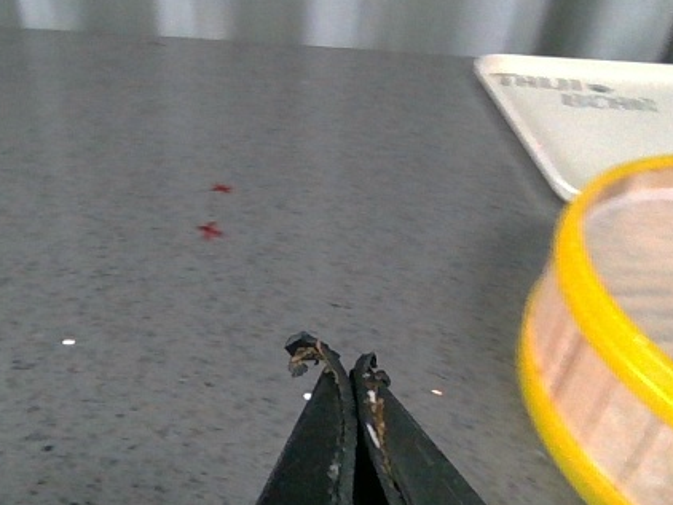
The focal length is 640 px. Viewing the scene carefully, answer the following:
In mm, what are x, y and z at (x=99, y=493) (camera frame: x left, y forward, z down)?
(80, 208, 81)

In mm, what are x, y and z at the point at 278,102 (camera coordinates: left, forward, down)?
(48, 522, -123)

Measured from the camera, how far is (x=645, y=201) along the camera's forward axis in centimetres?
32.1

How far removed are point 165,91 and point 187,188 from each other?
172 mm

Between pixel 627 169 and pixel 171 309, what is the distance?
22.0 cm

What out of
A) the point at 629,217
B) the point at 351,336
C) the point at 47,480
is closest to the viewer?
the point at 47,480

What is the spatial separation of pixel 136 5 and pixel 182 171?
298 millimetres

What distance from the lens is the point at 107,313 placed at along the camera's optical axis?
0.28m

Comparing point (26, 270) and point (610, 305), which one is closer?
point (610, 305)

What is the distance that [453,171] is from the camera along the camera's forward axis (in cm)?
44.3

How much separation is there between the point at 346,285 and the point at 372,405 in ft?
0.77

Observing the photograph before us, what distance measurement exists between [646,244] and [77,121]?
37.9 centimetres

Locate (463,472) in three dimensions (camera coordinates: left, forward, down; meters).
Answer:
(-0.045, 0.234, 0.079)

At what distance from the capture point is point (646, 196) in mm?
320

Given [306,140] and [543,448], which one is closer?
[543,448]

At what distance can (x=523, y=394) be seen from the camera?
266 millimetres

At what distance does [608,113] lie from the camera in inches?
21.84

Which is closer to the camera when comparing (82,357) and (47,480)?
(47,480)

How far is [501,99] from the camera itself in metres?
0.53

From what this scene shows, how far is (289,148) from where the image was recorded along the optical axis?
450mm

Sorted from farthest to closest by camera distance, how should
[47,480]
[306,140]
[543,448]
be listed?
[306,140] > [543,448] > [47,480]

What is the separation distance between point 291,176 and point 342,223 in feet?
0.21

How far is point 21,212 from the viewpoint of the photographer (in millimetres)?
346
